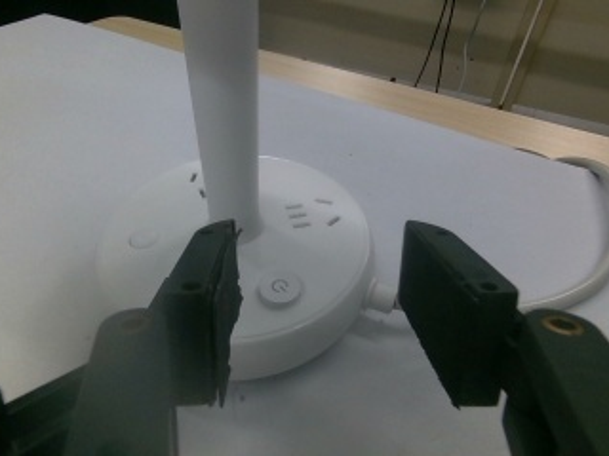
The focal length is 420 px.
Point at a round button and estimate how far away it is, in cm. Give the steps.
Location: (278, 284)
Edge pixels: (259, 289), (301, 289)
Apparent size = 301 - 259 = 42 px
Actual size: about 1.5 cm
Distance = focal length * actual size / apparent size = 420 * 1.5 / 42 = 15.0 cm
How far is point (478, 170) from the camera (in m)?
0.26
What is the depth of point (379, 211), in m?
0.23
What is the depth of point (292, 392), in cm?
15.2
